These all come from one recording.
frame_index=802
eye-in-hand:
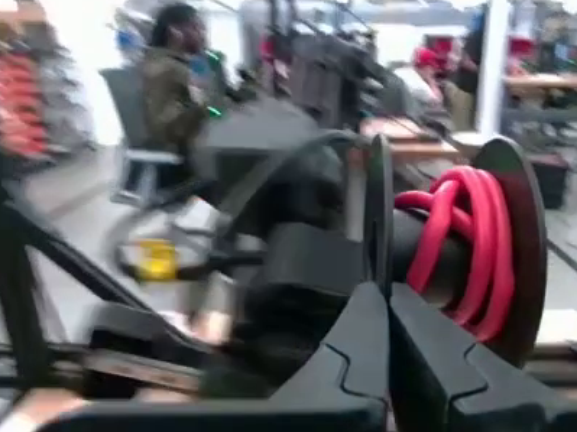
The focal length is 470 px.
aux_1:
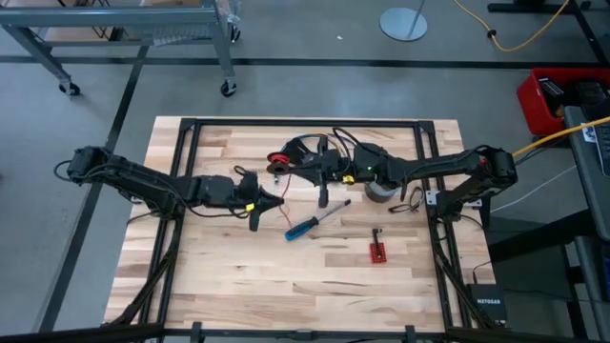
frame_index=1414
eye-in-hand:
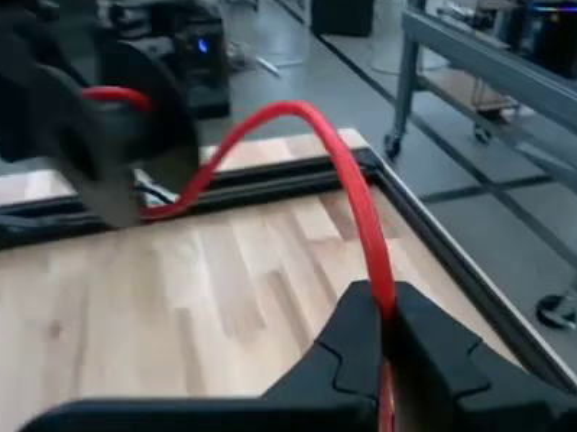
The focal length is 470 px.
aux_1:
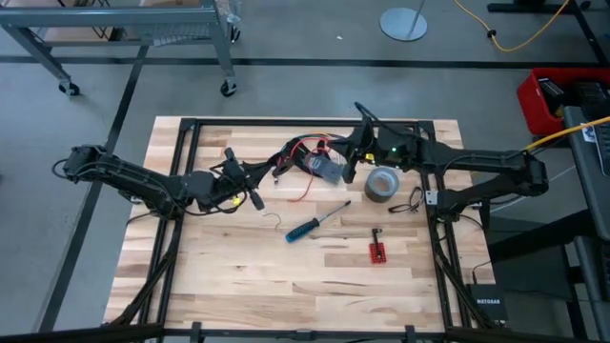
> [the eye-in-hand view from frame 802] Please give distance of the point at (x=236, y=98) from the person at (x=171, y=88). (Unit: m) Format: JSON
{"answer_m": 0.35}
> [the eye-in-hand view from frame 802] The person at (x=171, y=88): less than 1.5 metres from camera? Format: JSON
{"answer": false}
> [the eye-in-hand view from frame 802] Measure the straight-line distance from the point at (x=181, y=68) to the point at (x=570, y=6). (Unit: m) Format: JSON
{"answer_m": 3.39}
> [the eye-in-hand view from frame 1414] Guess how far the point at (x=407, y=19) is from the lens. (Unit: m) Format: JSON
{"answer_m": 1.90}
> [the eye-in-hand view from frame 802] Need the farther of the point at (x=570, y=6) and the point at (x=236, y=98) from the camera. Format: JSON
{"answer": "point at (x=570, y=6)"}
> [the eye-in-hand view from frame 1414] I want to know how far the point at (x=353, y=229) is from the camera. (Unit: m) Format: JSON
{"answer_m": 0.63}
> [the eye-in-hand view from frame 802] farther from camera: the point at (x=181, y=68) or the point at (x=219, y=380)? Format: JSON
{"answer": "point at (x=181, y=68)"}
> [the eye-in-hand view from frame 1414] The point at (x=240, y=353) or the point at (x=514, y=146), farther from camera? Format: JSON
{"answer": "point at (x=514, y=146)"}
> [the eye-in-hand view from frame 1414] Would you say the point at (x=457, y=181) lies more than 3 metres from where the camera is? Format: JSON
{"answer": false}
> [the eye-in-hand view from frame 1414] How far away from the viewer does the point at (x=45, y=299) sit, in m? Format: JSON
{"answer_m": 0.54}
